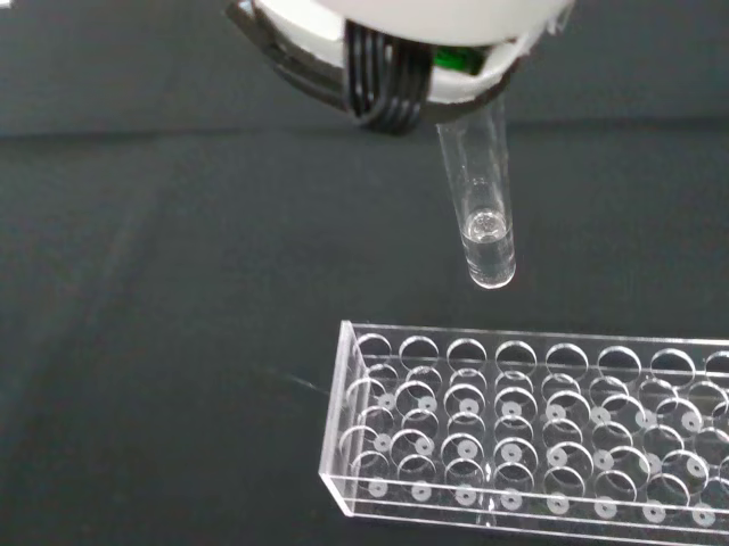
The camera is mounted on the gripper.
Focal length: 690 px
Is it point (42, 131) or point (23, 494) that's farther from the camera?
Point (42, 131)
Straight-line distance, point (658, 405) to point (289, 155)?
31.2 centimeters
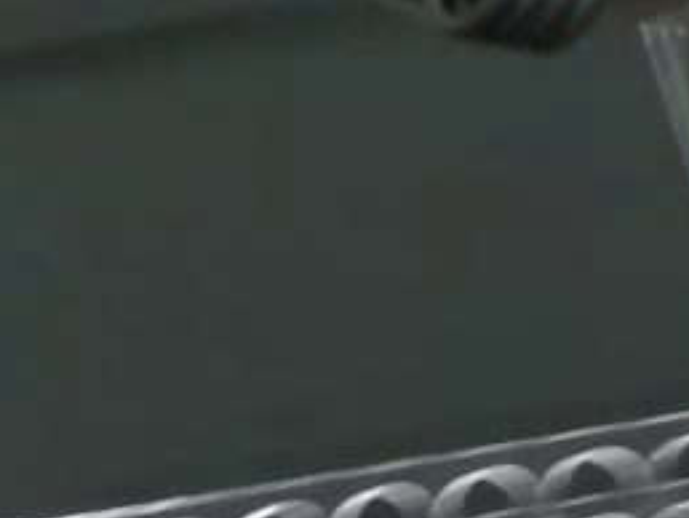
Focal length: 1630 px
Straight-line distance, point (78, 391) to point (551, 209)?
15.0 centimeters
